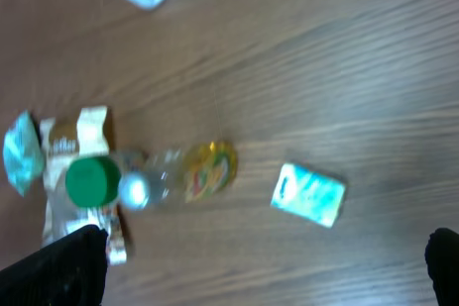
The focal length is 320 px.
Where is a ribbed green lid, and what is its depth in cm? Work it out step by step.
Position in the image: (93, 173)
Opposite edges: (93, 157), (93, 206)
Size in pixels = 206 - 157 = 49 px
Actual size ~ 5.8 cm
Distance from the camera = focal length * actual size / size in pixels = 320 * 5.8 / 49 = 37.9 cm
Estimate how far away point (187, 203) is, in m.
0.436
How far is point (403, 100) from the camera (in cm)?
35.1
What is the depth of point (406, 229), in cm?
35.1
